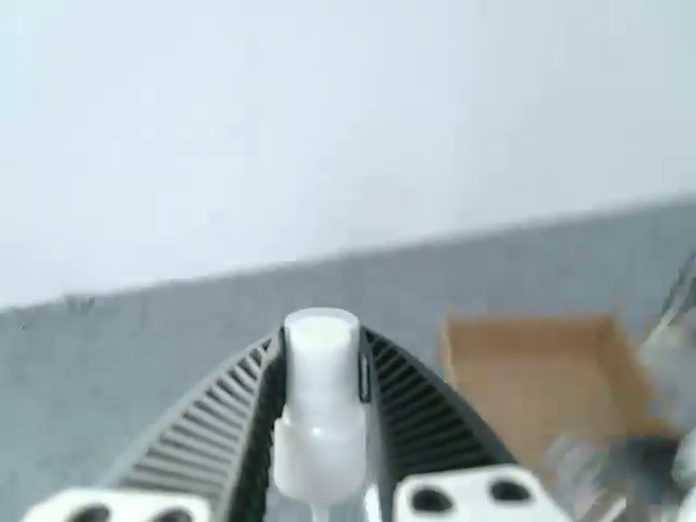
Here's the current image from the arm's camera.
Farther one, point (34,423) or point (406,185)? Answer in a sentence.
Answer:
Point (406,185) is more distant.
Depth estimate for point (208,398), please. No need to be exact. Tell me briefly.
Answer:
Close to 10 centimetres.
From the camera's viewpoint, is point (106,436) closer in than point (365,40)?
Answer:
yes
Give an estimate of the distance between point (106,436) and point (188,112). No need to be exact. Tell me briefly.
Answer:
Around 32 centimetres.
